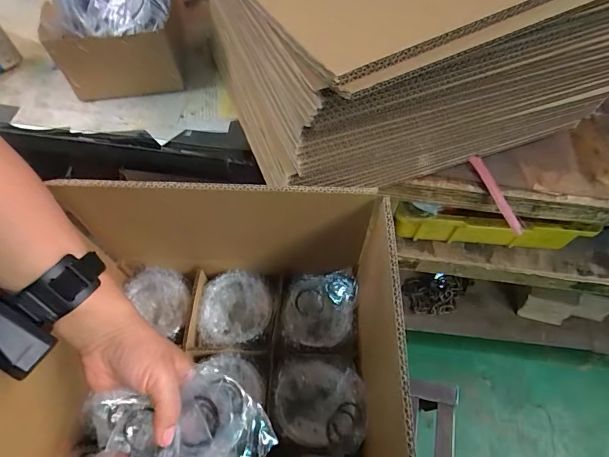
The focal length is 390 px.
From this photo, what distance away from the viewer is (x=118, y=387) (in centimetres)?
32.3

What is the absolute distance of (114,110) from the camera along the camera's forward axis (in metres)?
0.532

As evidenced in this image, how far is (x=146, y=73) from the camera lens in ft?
1.697

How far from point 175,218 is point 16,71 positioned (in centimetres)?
34.1

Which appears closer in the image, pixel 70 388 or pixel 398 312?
pixel 398 312

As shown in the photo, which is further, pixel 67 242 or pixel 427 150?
pixel 427 150

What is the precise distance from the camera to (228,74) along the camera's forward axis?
526 mm

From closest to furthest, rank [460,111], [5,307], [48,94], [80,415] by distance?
[5,307], [460,111], [80,415], [48,94]

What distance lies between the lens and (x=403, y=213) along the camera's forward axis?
61.4 cm

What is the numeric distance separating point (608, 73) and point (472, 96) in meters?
0.201

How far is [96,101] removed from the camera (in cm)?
53.7

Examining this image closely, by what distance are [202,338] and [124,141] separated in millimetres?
282

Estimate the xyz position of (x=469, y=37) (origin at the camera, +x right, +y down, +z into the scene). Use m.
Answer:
(0.135, -0.156, 0.319)

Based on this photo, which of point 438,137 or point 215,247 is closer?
point 438,137

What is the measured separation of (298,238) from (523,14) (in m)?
0.316

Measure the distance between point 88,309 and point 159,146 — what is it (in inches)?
10.18

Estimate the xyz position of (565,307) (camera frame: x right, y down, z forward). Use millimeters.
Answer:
(622, 188, 926)

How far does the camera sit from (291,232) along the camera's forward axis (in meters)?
0.477

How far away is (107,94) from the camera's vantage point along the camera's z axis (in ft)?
1.742

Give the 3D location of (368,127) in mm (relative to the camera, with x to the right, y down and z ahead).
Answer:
(61, -97, 373)

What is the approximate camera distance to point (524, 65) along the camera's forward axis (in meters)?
0.391

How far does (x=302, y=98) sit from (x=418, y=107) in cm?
12.3

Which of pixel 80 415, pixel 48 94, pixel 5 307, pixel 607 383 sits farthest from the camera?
pixel 607 383
